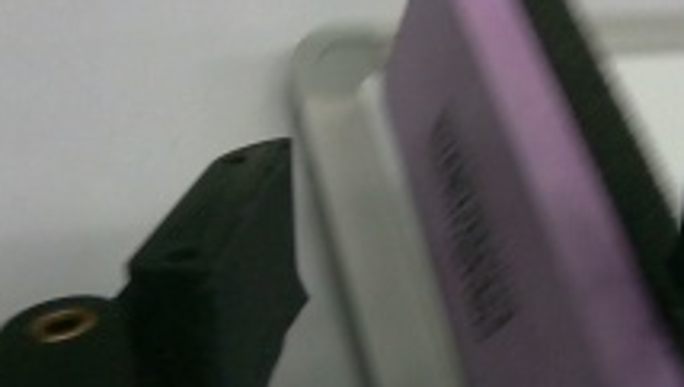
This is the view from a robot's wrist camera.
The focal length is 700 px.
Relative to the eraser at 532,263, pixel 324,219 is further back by 6 centimetres.
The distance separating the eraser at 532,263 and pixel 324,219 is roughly 7 centimetres.
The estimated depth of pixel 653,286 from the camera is 10 centimetres.
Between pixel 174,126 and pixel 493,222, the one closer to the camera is pixel 493,222.
